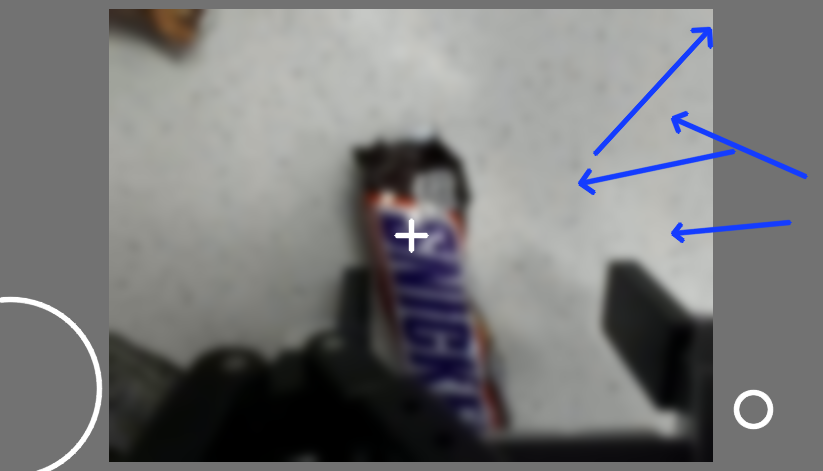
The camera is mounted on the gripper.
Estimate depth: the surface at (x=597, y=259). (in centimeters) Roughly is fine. 19 cm
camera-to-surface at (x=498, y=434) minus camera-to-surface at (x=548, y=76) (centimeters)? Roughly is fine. -9 cm
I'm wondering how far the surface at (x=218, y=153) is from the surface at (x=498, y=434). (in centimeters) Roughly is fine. 12 cm
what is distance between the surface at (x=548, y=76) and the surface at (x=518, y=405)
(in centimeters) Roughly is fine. 10 cm
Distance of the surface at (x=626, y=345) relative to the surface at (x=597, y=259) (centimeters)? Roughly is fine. 4 cm
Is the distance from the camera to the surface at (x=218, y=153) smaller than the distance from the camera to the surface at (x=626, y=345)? No
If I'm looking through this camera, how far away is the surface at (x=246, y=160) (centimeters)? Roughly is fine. 18 cm
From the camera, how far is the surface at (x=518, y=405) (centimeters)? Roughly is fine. 19 cm
